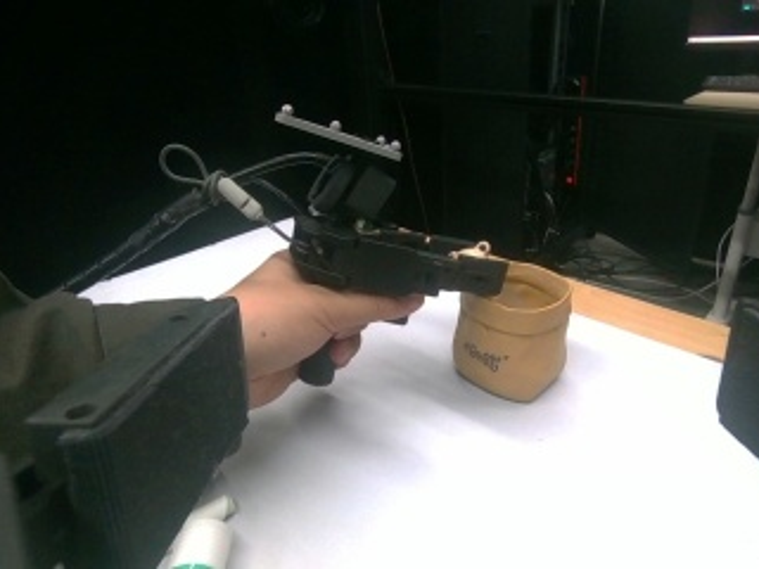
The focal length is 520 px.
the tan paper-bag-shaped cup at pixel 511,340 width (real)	8 centimeters
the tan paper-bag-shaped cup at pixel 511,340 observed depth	34 centimeters
